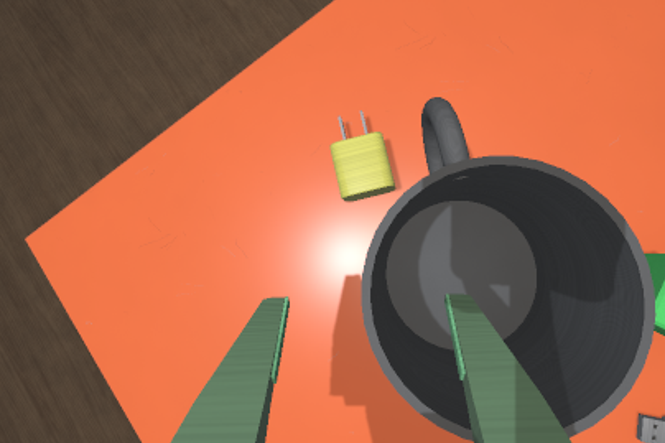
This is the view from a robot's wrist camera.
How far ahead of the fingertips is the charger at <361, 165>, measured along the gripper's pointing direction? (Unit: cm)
8.7 cm.
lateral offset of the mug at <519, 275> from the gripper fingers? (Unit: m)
0.083 m to the right.
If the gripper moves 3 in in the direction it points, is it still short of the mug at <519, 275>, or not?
No.
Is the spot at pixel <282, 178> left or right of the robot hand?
Left.
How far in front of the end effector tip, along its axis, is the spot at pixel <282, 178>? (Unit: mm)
106 mm.
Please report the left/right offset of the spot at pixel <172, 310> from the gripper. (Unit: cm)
11.6 cm to the left.
